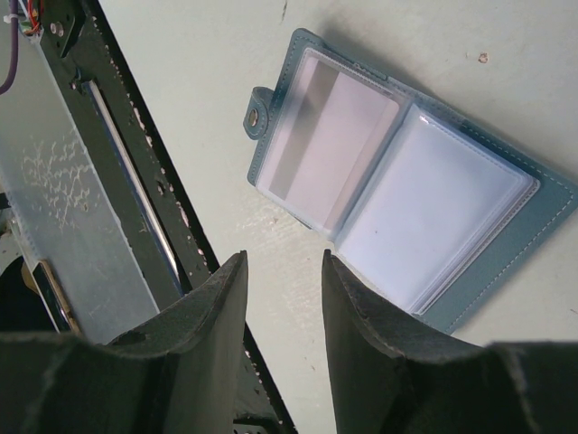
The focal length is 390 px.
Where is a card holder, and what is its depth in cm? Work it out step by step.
Position in the image: (434, 205)
Edges: (250, 100), (519, 265)
Span in pixels = √((519 − 250)² + (265 − 100)²) = 316 px
Real span ≈ 15.6 cm
Distance from the camera = focal length × real span / span in pixels = 390 × 15.6 / 316 = 19.3 cm
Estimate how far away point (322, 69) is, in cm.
20.0
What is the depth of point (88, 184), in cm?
45.7
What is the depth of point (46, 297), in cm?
67.8
